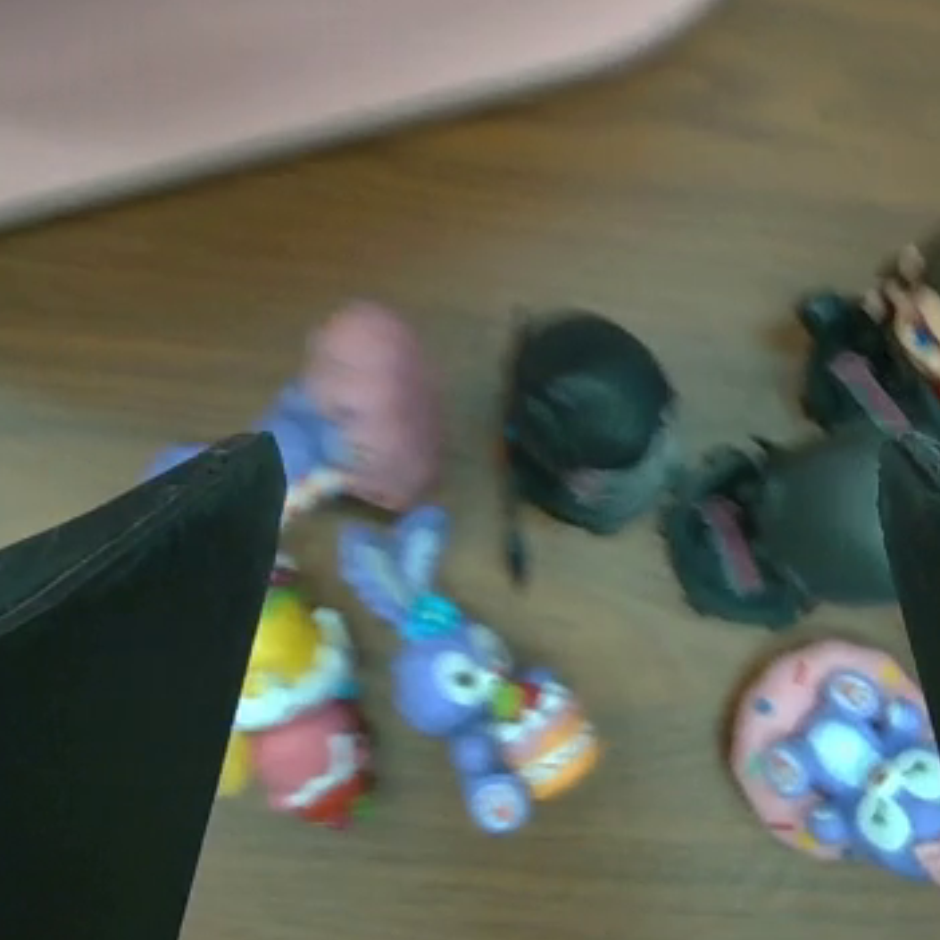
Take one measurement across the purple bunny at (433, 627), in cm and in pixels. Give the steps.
Physical size ≈ 8.9 cm
Opposite edges: (364, 526), (549, 796)
Size in the image = √((549 - 364)² + (796 - 526)²) = 327 px
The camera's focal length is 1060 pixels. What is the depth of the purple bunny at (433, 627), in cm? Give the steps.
Depth = focal length × physical size / size in the image = 1060 × 8.9 / 327 = 28.9 cm
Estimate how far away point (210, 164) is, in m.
0.327
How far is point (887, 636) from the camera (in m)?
0.333
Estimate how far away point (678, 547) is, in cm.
33.1
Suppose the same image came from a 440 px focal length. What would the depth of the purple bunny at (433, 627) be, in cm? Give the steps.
Depth = focal length × physical size / size in the image = 440 × 8.9 / 327 = 12.0 cm
